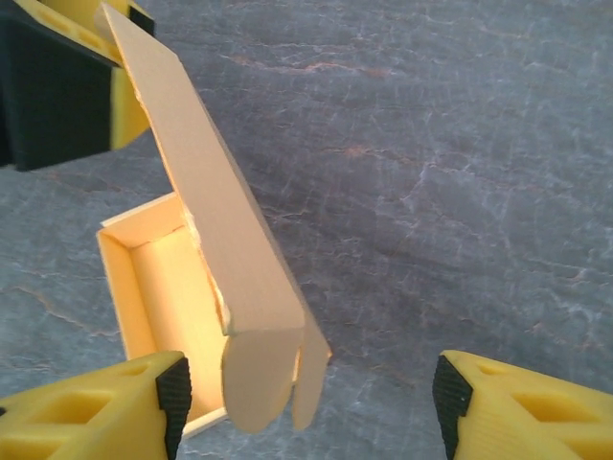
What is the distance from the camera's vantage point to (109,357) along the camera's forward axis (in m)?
0.258

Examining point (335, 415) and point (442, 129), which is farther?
point (442, 129)

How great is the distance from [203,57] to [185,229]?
20.3cm

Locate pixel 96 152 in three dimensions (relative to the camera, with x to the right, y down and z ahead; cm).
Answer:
(-8.9, -3.1, 15.4)

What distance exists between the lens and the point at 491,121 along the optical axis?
337mm

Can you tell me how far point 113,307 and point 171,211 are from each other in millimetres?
83

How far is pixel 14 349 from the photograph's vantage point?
0.264 meters

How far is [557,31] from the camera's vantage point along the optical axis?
387 millimetres

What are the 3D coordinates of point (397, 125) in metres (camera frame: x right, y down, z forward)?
(0.080, -0.093, 0.340)

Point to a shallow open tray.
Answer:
(158,287)

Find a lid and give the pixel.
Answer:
[216,230]

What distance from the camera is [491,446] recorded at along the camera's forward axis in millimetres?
66

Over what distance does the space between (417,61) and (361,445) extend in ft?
1.125

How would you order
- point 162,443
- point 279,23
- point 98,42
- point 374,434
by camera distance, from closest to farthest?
point 162,443, point 98,42, point 374,434, point 279,23

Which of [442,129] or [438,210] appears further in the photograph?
[442,129]

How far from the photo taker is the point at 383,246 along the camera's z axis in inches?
11.31

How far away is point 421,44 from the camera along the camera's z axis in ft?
1.268

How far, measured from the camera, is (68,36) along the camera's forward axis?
5.07 inches

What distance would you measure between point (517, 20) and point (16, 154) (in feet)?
1.518
